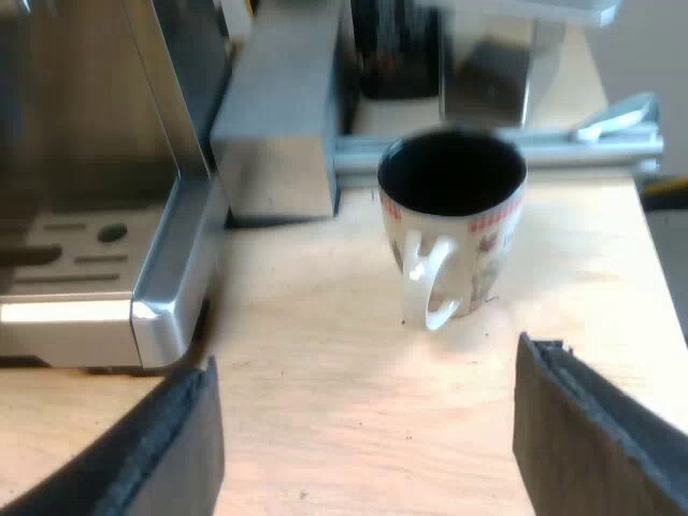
Query: Which sits in front relative to the camera, pixel (301,100) or the mug at pixel (452,226)?
A. the mug at pixel (452,226)
B. pixel (301,100)
Result: A.
Query: Which sits in front relative to the camera, pixel (573,489) or pixel (219,89)?
A. pixel (219,89)
B. pixel (573,489)
Result: B.
Query: Which sits in front relative to the camera, pixel (189,137) or pixel (405,268)?
A. pixel (189,137)
B. pixel (405,268)
Result: B.
